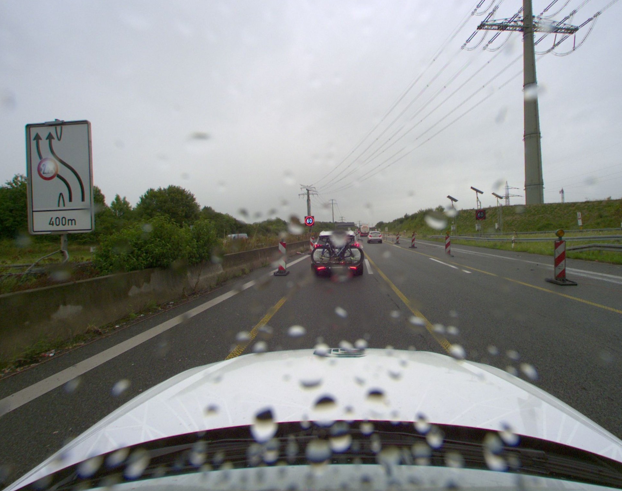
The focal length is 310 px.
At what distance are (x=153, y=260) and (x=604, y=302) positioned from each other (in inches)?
368

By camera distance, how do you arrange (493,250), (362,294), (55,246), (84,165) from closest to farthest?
(84,165)
(362,294)
(493,250)
(55,246)

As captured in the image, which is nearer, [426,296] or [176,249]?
[426,296]

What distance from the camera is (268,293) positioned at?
7.91m

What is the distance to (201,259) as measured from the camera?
8.70 meters

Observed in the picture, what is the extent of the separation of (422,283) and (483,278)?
7.62 feet

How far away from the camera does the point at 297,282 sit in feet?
31.3

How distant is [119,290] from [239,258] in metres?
5.87

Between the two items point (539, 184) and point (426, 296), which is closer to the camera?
point (426, 296)

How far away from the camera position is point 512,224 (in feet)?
187

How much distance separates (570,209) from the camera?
51.0 m

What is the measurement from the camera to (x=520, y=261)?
45.0ft

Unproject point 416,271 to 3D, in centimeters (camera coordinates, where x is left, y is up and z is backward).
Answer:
(-385, -94, -1122)

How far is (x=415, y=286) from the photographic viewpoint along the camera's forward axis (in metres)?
8.41

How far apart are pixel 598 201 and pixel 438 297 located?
204ft

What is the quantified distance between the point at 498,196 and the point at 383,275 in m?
39.6

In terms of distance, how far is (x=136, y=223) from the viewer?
8.28 meters

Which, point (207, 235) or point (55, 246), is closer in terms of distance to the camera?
point (207, 235)

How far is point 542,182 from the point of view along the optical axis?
67.7 metres

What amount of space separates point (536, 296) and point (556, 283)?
232 centimetres

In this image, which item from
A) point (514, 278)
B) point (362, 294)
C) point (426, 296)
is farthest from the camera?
point (514, 278)

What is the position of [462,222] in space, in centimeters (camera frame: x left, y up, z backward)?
(-3601, 534, -7172)

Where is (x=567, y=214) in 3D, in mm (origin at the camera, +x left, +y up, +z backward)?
(-44050, 5225, -50366)
